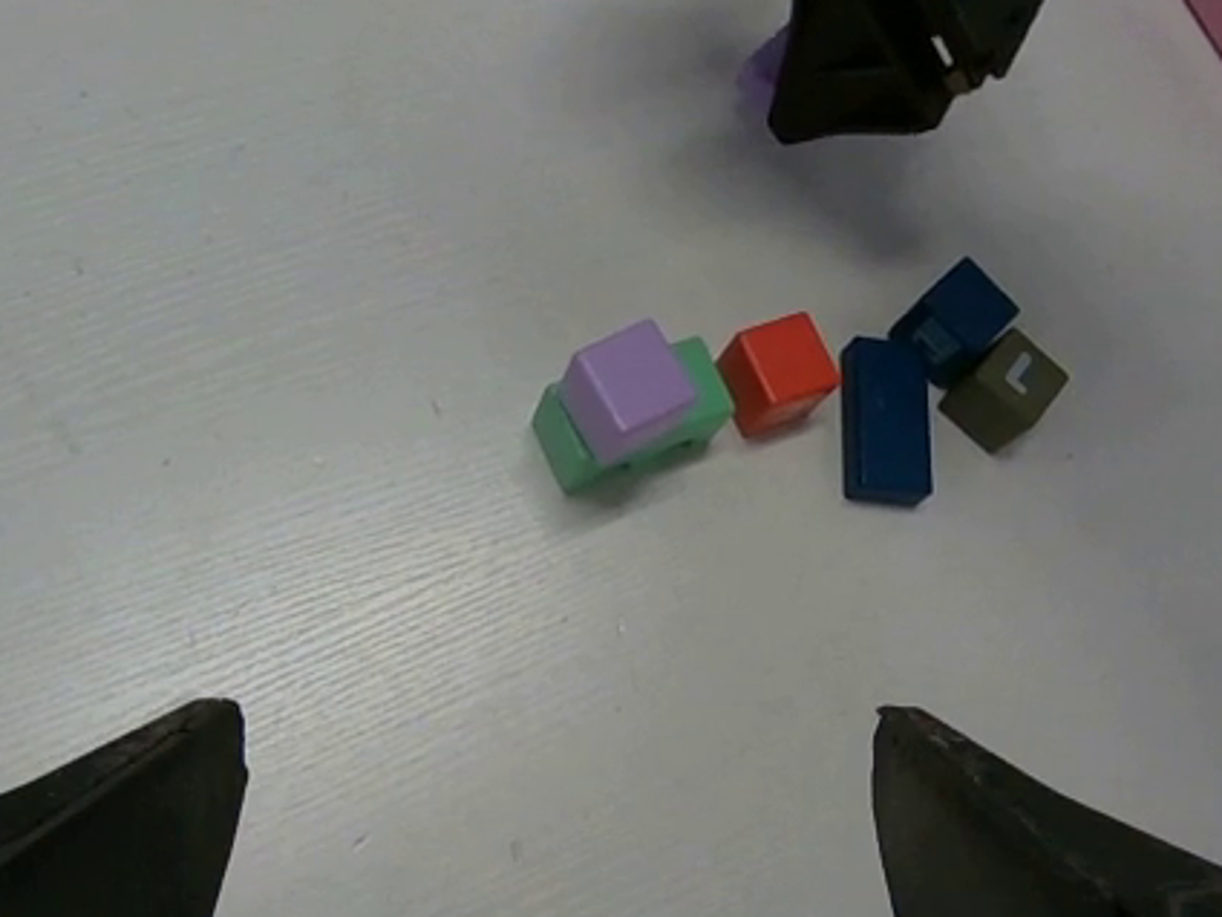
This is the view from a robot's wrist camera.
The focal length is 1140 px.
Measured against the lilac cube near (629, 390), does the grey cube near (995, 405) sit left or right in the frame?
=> right
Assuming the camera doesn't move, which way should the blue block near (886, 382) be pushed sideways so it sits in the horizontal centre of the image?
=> left
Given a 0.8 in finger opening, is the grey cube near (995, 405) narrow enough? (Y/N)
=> N.
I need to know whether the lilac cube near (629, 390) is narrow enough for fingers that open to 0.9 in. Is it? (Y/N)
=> N.
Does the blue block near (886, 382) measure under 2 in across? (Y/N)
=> Y.
